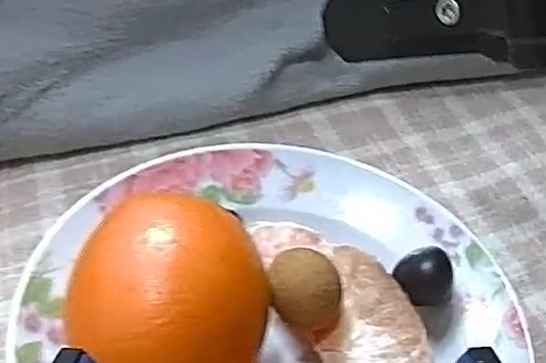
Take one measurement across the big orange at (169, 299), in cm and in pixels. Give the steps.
Physical size: about 6.2 cm
Edge pixels: (64, 331), (264, 272)
Apparent size = sqrt((264 - 64)^2 + (331 - 272)^2) = 209 px
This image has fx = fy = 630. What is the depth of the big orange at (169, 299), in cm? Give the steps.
Depth = focal length * physical size / apparent size = 630 * 6.2 / 209 = 18.7 cm
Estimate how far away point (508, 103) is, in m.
0.381
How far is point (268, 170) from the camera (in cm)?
26.3
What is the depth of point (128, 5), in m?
0.292
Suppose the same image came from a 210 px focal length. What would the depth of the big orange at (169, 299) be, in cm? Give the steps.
Depth = focal length * physical size / apparent size = 210 * 6.2 / 209 = 6.2 cm
